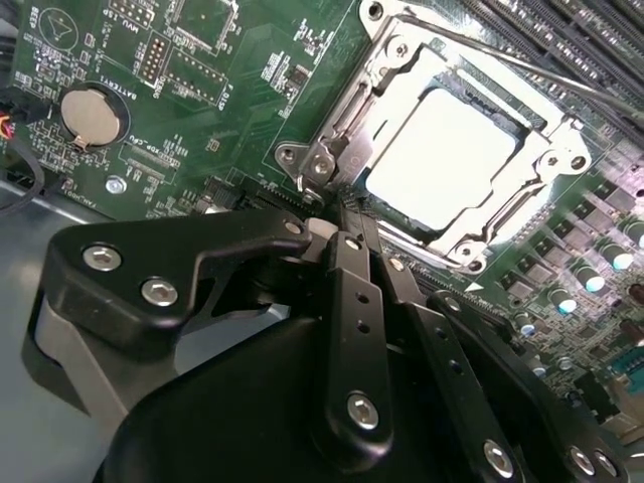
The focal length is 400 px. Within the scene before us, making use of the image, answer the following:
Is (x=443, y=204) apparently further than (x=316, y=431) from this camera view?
Yes

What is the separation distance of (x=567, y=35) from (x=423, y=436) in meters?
0.129

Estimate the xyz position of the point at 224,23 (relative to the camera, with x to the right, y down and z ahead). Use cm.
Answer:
(-3.1, -7.0, 12.8)

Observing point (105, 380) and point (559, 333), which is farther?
point (559, 333)

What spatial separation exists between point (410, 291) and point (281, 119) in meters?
0.076

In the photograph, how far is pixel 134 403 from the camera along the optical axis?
61mm

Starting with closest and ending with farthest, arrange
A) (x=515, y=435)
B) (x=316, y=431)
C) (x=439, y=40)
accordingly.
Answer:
(x=316, y=431) < (x=515, y=435) < (x=439, y=40)

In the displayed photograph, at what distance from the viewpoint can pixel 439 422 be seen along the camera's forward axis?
0.236 feet

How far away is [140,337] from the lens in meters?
0.066

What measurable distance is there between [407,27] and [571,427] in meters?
0.116

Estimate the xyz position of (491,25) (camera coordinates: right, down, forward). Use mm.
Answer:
(54, -67, 124)

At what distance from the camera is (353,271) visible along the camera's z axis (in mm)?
104

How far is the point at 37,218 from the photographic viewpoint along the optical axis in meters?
0.151

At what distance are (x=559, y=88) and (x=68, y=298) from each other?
154 millimetres

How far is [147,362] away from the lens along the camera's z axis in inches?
2.68

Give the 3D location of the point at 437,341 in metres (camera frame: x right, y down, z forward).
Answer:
(0.026, 0.023, 0.089)

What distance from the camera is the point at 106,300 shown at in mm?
65

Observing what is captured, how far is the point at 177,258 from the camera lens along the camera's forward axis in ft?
0.262

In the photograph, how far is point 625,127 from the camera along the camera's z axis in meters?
0.139

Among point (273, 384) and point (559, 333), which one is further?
point (559, 333)

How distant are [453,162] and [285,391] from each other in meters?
0.106

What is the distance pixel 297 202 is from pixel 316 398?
0.103m

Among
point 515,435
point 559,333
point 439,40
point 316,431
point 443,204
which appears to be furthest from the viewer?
point 559,333
